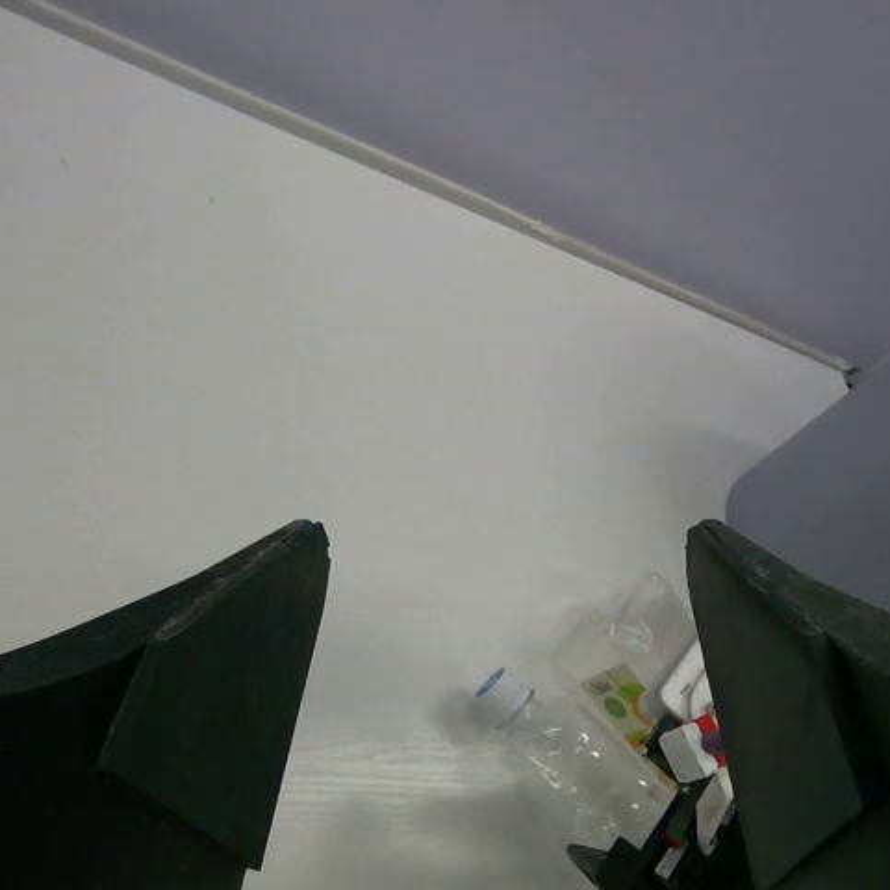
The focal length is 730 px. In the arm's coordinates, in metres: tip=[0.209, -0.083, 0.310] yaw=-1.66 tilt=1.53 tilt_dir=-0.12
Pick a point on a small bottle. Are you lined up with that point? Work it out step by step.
Small bottle: pixel (588, 783)
Where the gripper would land if lowered straight down: (211, 799)
Gap right in the picture ≈ 0.230 m
Gap up in the picture ≈ 0.033 m
Picture right, in the arm's axes = (cos(yaw), sin(yaw)) = (cos(-1.66), sin(-1.66)) = (-0.089, -0.996)
Picture up, in the arm's axes = (-sin(yaw), cos(yaw)) = (0.996, -0.089)
Move = gap right × picture right + gap up × picture up = 0.230 × (-0.089, -0.996) + 0.033 × (0.996, -0.089) = (0.012, -0.232) m
Target = tip + move = (0.209, -0.083) + (0.012, -0.232) = (0.221, -0.315) m
Length of the move = √(0.012² + (-0.232)²) = 0.232 m
Lined up (within 0.02 m)? 0.232 ≥ 0.02, so no
